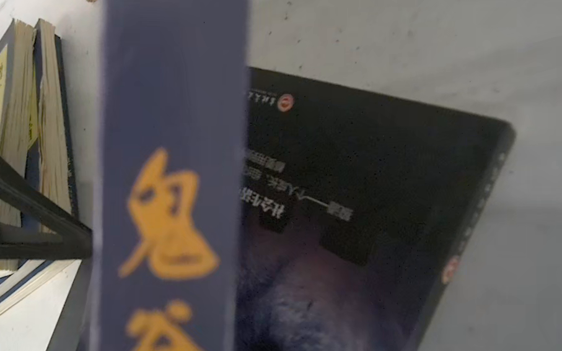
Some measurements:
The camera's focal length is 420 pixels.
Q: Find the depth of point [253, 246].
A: about 15.9 centimetres
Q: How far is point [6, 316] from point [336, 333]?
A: about 24.7 centimetres
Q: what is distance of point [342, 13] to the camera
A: about 17.8 centimetres
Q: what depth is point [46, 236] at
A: about 17.5 centimetres
